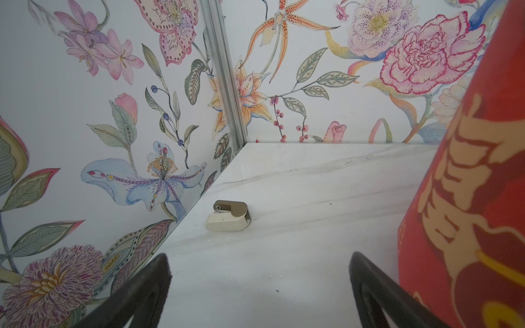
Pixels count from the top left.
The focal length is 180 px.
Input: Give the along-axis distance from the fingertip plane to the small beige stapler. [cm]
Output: 14.5
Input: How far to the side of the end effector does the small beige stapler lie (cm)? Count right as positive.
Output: -4.3
